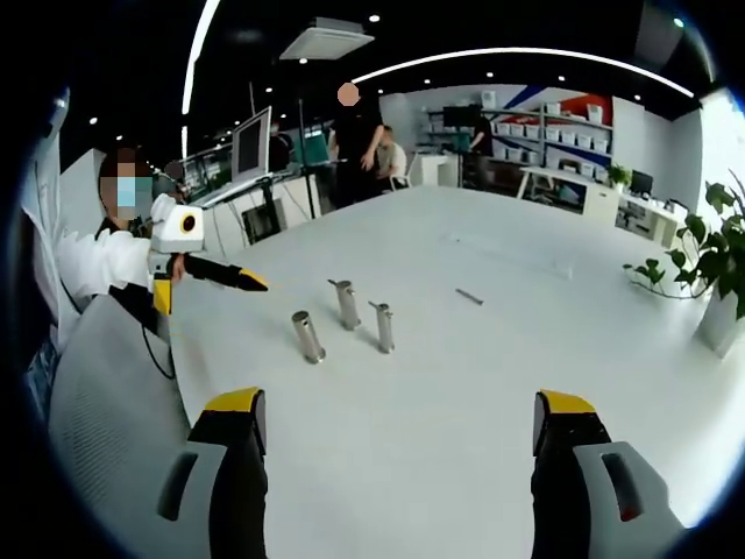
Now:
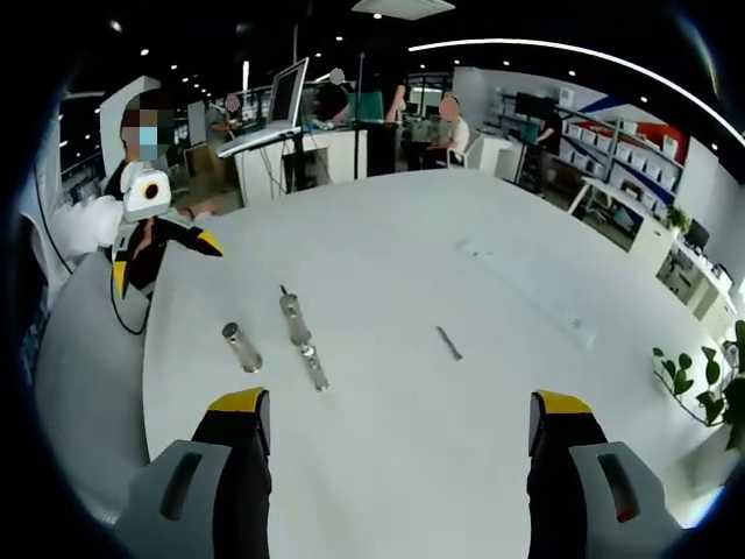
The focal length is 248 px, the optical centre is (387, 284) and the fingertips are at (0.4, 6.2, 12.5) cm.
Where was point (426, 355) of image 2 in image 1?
[455, 308]
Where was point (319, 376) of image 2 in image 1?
[387, 335]
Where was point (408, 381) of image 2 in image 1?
[451, 326]
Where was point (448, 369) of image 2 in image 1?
[474, 315]
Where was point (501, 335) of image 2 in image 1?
[502, 284]
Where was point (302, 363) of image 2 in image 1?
[361, 338]
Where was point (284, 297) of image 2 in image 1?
[337, 285]
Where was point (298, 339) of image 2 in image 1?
[351, 323]
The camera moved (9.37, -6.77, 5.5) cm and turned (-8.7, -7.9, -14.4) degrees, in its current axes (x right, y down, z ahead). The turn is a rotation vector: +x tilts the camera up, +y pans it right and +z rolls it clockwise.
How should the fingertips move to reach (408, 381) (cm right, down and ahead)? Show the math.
Same point in image 1: (451, 326)
Lens distortion: small
Corrected for the turn = (451, 326) rotated by (8.7, 7.9, 14.4) degrees = (479, 308)
Shift in y = 308 - 381 = -73 px
Pixels from centre = 308 - 284 = 24 px
Depth = (focal length * move down - pixels from centre * move ahead) / shift = (248 * (-6.77) - 24 * 5.5) / (-73) = (-1678.96 - 132) / (-73) = -1810.96 / (-73) = 24.8 cm
Right of the camera ≈ 2.2 cm
Down from the camera ≈ 10.2 cm
Offset = (right, down, depth) - fingertips = (2.2, 10.2, 24.8) - (0.4, 6.2, 12.5) = (1.8, 4.0, 12.3) cm
If I closed now, would that point be between the fingertips? no
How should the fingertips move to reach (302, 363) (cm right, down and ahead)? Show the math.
Same point in image 1: (361, 338)
Lens distortion: too large to triangulate
Depth ≈ 24.8 cm
Right of the camera ≈ -9.3 cm
Down from the camera ≈ 8.6 cm
Offset = (right, down, depth) - fingertips = (-9.3, 8.6, 24.8) - (0.4, 6.2, 12.5) = (-9.7, 2.4, 12.3) cm
If I closed now, would that point be between the fingertips? no
